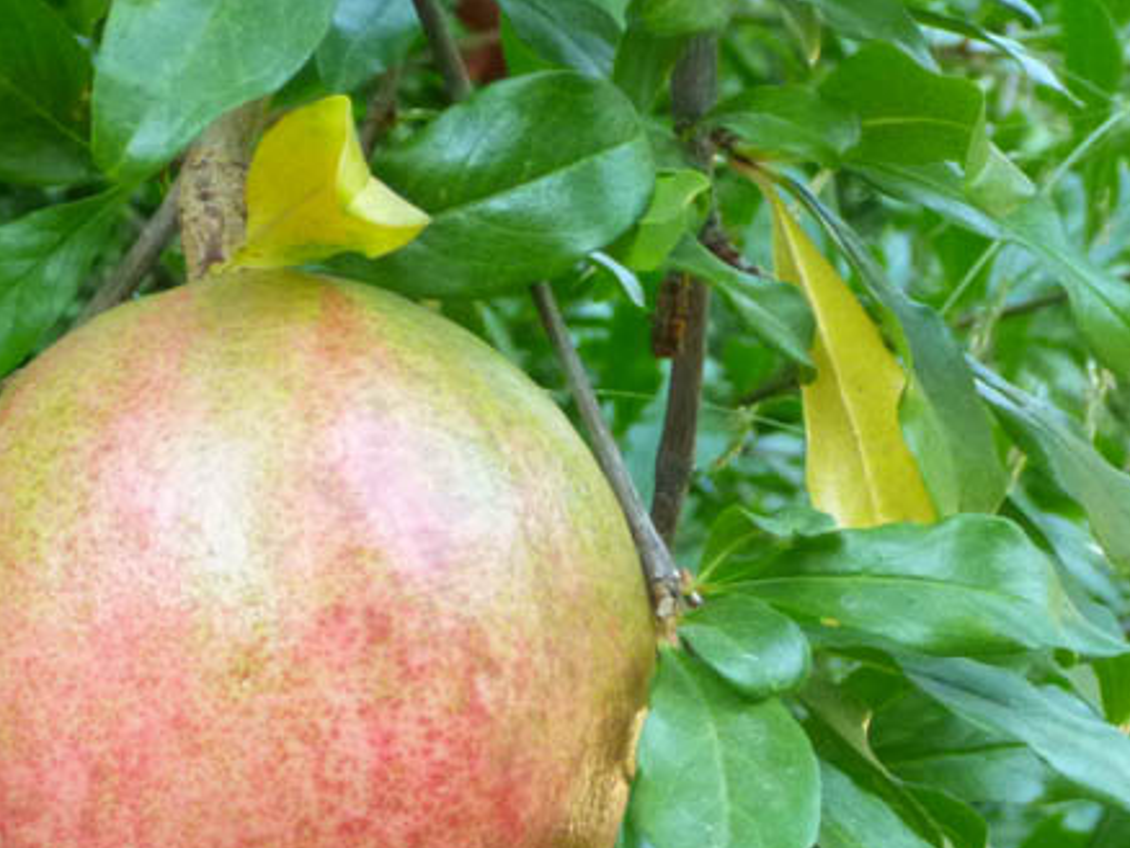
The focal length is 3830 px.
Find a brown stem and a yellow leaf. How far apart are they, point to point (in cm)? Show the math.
Brown stem: at (218, 186), depth ~ 43.3 cm
Yellow leaf: at (847, 395), depth ~ 45.7 cm
Gap in the image plane ~ 7.8 cm
Depth gap = 45.7 - 43.3 = 2.4 cm
Distance = sqrt(gap in the image plane**2 + depth gap**2) = sqrt(7.8**2 + 2.4**2) = 8.2 cm
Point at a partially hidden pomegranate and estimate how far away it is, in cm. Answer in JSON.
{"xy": [279, 728], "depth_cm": 37.7}
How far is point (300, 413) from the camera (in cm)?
38.7
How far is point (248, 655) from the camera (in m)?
0.377
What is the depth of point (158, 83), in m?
0.391
